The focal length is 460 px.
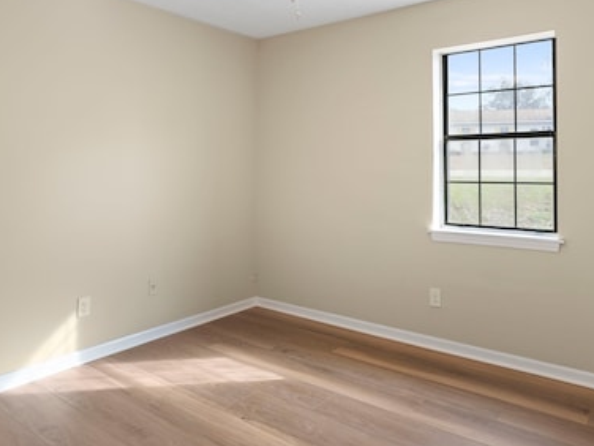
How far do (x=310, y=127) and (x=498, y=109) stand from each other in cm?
155

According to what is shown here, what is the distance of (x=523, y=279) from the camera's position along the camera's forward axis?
118 inches

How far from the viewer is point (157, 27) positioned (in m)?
3.48

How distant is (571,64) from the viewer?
2719 mm

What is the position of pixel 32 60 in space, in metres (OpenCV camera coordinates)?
(-1.62, -1.00, 2.85)

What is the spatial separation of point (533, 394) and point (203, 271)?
2.61 m

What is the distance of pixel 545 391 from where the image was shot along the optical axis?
274cm

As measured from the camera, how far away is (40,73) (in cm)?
289

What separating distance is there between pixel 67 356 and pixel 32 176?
120 cm

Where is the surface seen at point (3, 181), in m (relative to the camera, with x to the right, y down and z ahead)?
(-1.73, -0.25, 2.78)

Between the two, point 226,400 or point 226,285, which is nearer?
point 226,400

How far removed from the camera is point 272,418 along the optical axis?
2.50m

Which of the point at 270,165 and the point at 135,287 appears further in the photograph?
the point at 270,165

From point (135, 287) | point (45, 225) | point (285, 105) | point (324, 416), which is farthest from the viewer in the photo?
point (285, 105)

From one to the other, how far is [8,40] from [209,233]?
199cm

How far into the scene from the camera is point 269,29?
3.98 m

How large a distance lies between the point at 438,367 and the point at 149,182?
8.09ft

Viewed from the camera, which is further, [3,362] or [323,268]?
[323,268]

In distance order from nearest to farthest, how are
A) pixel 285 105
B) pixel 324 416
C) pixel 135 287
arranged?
pixel 324 416
pixel 135 287
pixel 285 105

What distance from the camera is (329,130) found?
12.7ft

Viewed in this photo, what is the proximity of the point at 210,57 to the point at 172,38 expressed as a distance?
40 cm

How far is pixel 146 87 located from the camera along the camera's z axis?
11.3 ft

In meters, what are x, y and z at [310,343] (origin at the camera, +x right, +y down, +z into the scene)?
(0.11, 0.91, 3.54)
